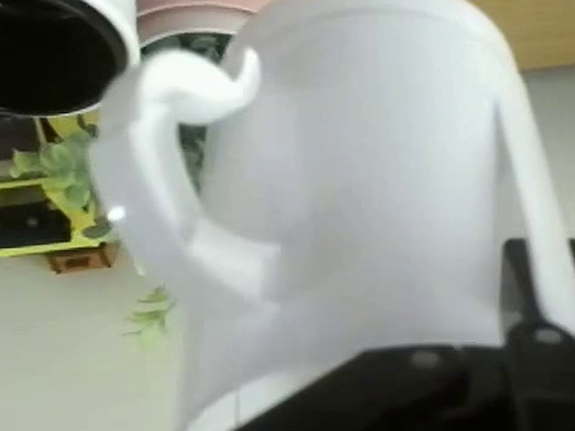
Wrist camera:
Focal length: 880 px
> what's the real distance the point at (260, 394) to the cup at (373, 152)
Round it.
5 centimeters
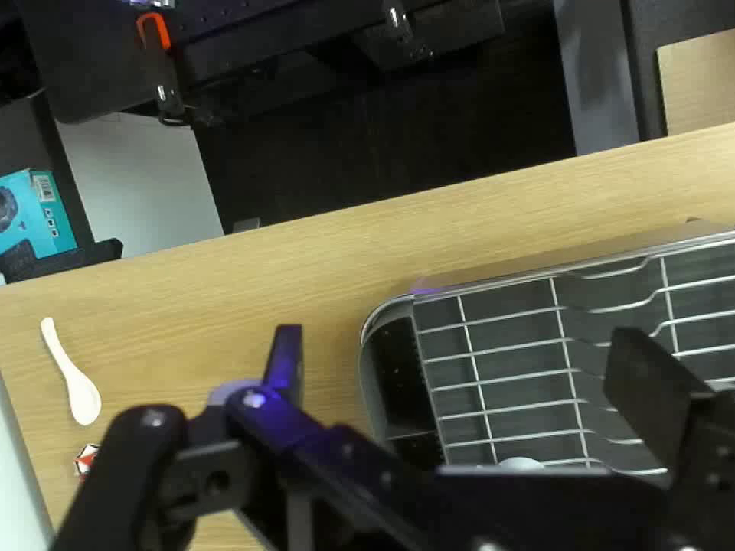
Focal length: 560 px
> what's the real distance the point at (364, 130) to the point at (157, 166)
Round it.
46 centimeters
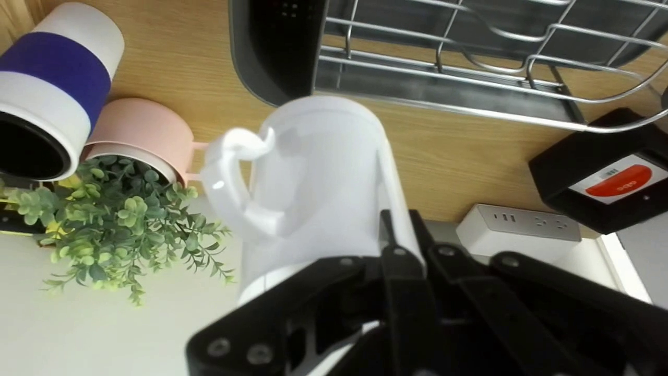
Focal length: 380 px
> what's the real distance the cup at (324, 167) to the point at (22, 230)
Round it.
54 centimeters
